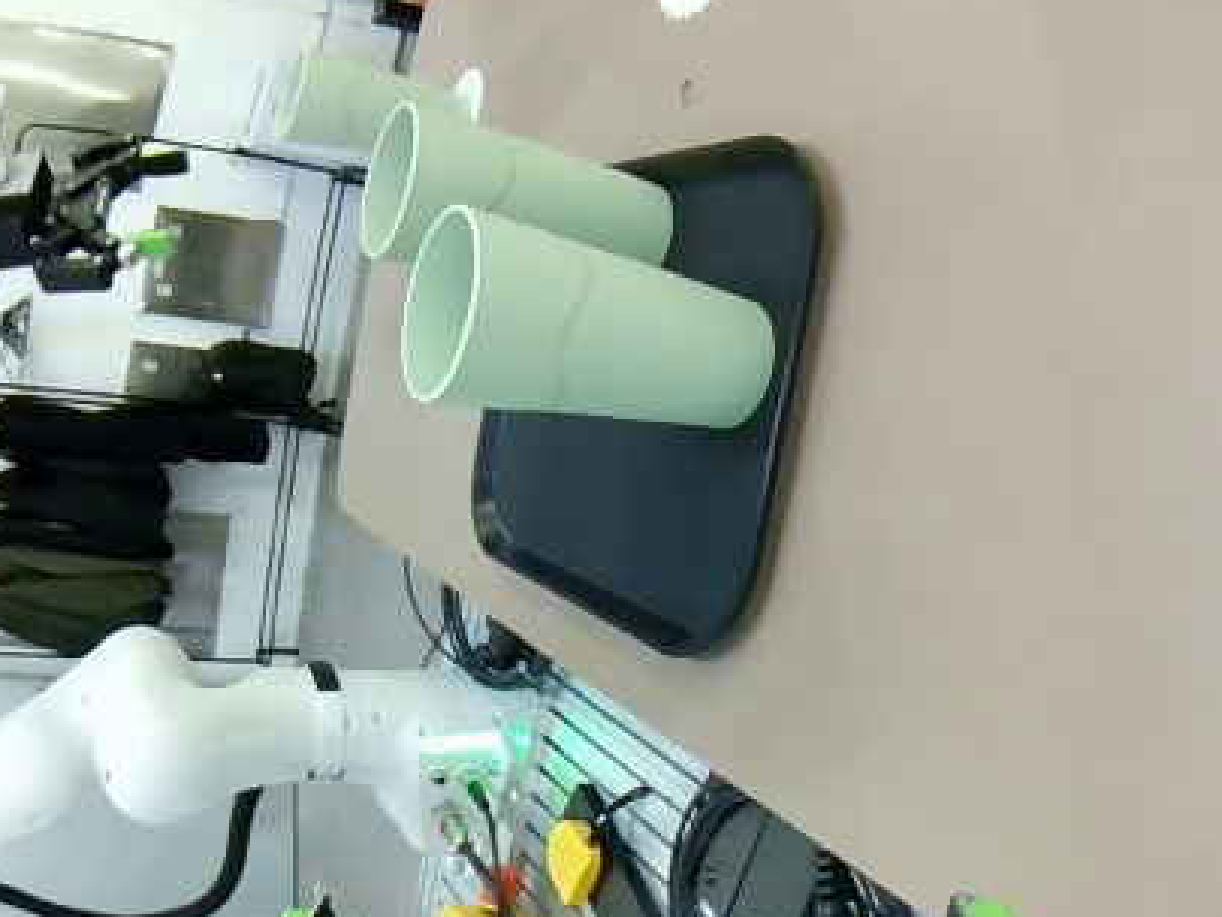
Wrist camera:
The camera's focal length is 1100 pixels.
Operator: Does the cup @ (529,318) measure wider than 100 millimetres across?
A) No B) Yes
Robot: A)
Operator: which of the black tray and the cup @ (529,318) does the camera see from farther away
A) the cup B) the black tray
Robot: B)
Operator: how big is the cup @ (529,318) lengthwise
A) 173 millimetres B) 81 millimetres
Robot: A)
